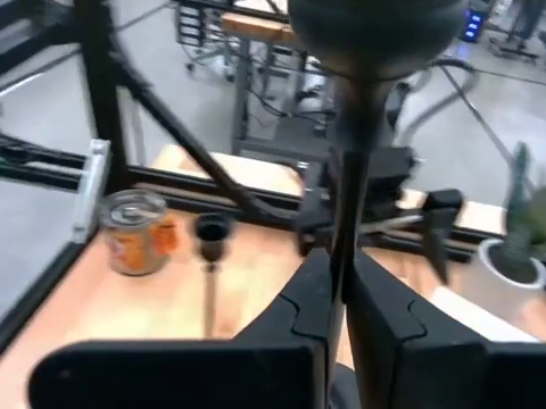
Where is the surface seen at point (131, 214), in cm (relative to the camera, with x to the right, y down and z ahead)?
(-17.4, 1.2, 47.3)

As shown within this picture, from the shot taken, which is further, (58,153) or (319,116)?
(319,116)

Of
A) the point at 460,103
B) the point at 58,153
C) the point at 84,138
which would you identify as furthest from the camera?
the point at 460,103

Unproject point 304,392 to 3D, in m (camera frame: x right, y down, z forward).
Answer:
(0.003, 0.018, 0.035)

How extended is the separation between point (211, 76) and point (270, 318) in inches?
127.63

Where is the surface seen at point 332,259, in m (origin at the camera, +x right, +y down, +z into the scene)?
(0.016, 0.014, 0.096)

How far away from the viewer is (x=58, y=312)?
0.458 m

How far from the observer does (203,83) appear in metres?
2.961

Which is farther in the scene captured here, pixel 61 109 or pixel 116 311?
pixel 61 109

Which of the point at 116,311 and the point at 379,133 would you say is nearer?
the point at 379,133

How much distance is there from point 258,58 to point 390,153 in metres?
2.769

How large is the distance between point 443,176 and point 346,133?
8.541 feet

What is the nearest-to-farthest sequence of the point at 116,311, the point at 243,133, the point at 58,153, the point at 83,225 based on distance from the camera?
the point at 116,311
the point at 83,225
the point at 58,153
the point at 243,133

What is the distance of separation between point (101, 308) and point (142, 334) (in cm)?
6.5

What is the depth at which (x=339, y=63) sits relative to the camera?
66 mm

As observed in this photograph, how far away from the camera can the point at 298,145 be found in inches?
81.38

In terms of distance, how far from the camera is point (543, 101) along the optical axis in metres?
3.866

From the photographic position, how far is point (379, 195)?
388mm

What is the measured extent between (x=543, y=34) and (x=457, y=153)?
320.5cm

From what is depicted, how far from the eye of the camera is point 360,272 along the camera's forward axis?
86 mm

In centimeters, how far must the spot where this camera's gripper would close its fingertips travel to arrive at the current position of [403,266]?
51.0

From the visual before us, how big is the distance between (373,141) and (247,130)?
6.610 feet

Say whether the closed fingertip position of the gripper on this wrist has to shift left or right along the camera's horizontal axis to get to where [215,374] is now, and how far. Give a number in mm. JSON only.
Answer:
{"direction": "left", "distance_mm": 26}

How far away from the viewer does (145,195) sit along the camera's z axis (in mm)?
500

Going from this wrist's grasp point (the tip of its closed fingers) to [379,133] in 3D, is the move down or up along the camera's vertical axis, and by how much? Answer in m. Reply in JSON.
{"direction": "up", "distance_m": 0.033}

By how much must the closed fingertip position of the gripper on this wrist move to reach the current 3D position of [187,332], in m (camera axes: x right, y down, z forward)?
(-0.122, 0.135, 0.346)

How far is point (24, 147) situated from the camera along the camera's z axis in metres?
0.652
